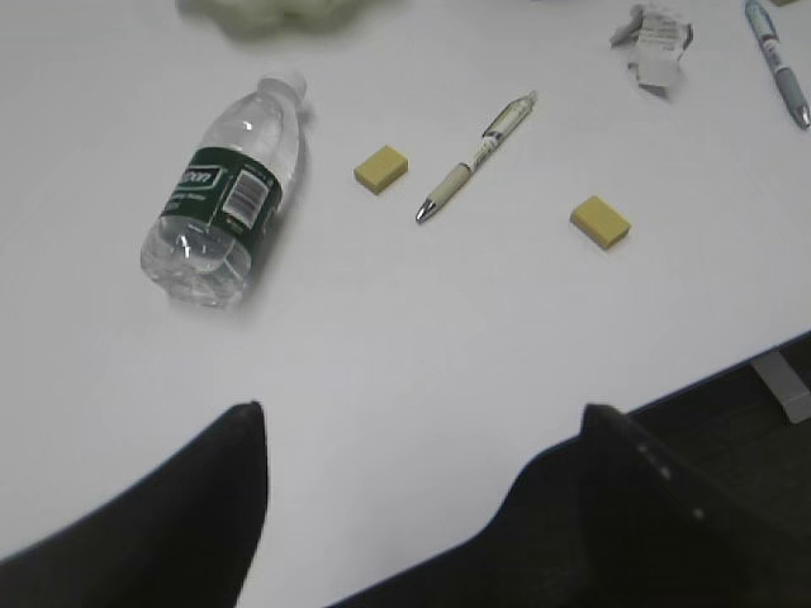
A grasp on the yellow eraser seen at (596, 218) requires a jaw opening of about 3 cm.
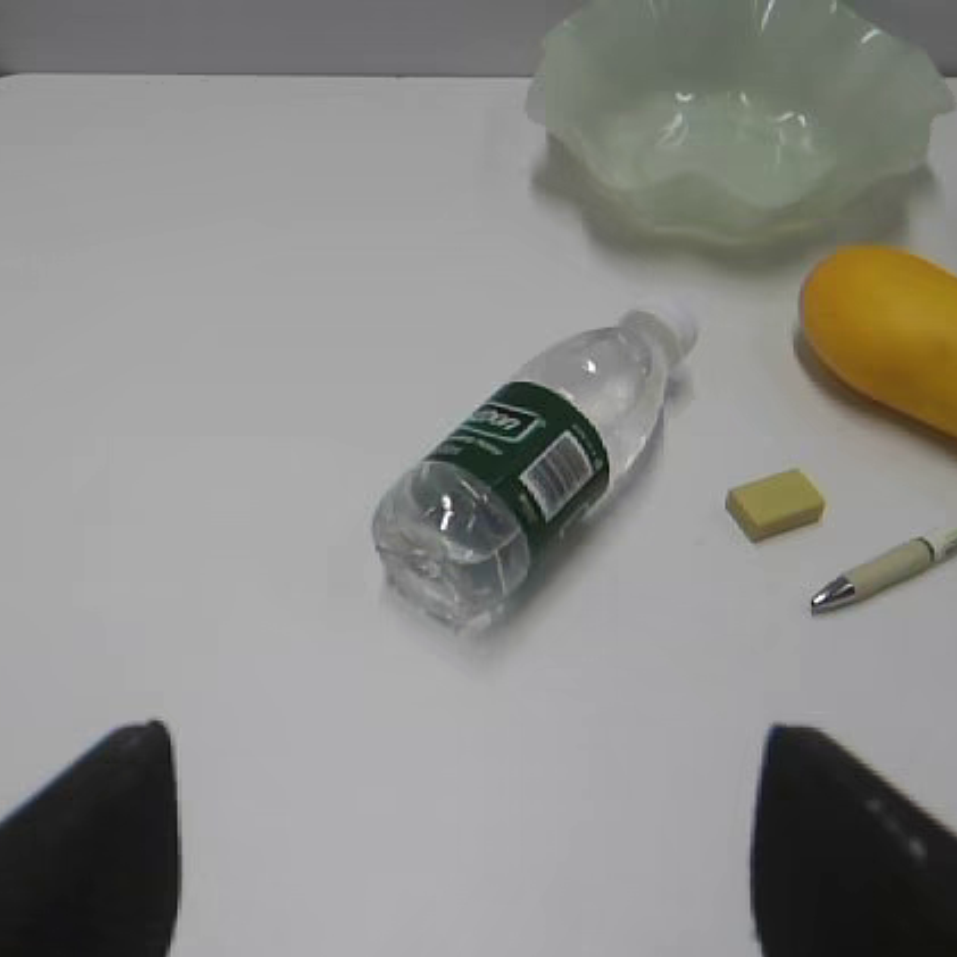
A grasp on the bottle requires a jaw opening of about 6 cm.
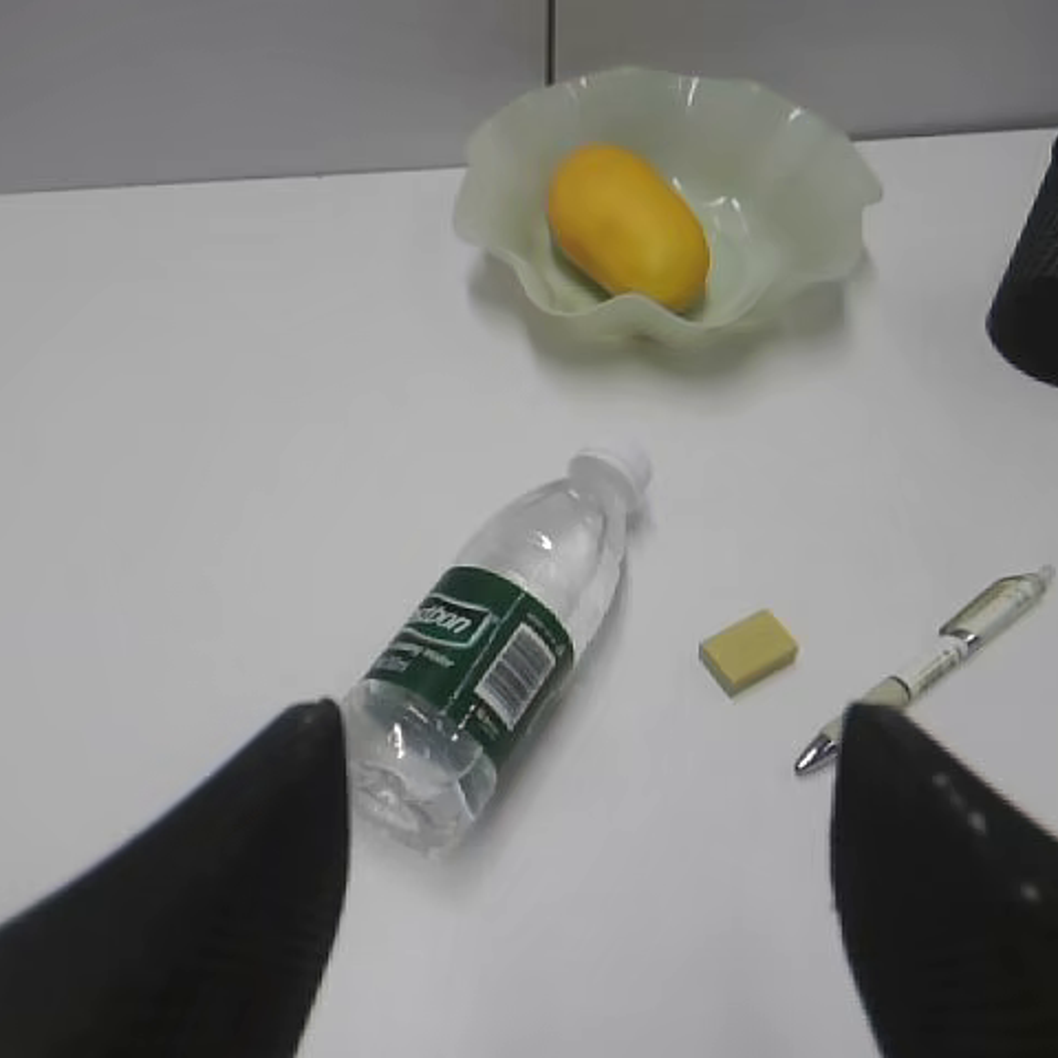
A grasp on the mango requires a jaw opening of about 6 cm.
